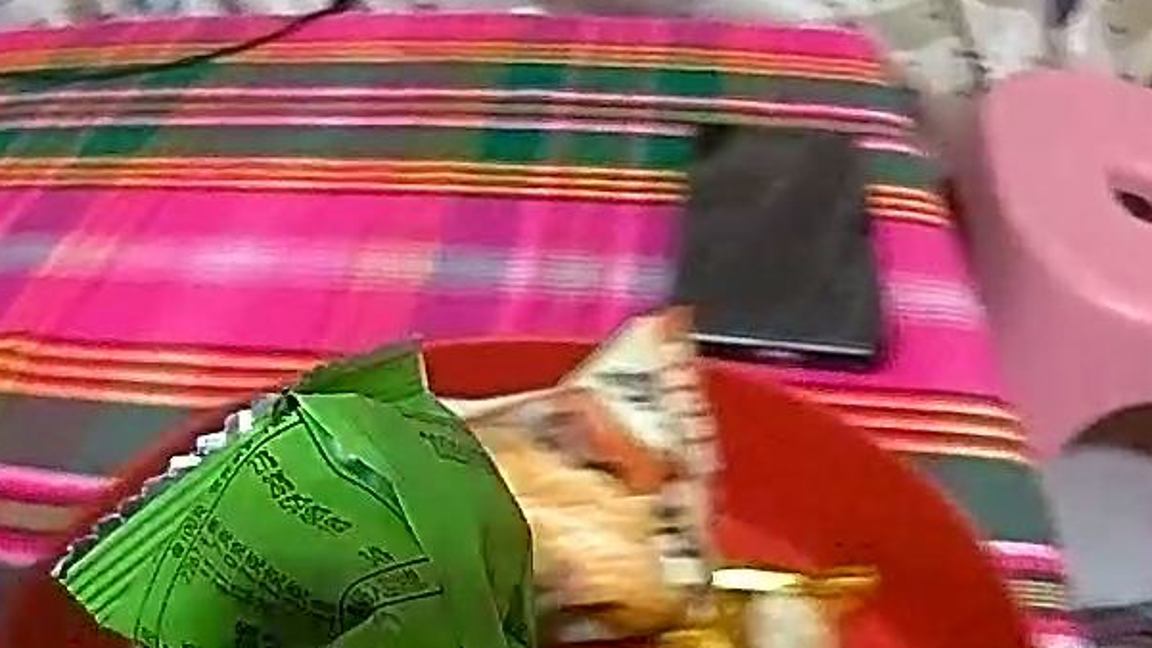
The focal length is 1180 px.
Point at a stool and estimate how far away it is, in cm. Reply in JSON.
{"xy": [1147, 265], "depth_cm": 50.1}
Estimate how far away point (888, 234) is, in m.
0.428
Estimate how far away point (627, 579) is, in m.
0.241
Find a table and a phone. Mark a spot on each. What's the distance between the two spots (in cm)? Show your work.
Table: at (92, 188), depth ≈ 50.2 cm
Phone: at (783, 246), depth ≈ 41.4 cm
Gap in the image plane ≈ 28.1 cm
Depth gap = 50.2 - 41.4 = 8.8 cm
Total distance = sqrt(gap in the image plane^2 + depth gap^2) = sqrt(28.1^2 + 8.8^2) = 29.4 cm
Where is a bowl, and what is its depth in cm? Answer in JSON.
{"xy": [922, 507], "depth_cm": 25.1}
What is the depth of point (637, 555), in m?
0.243
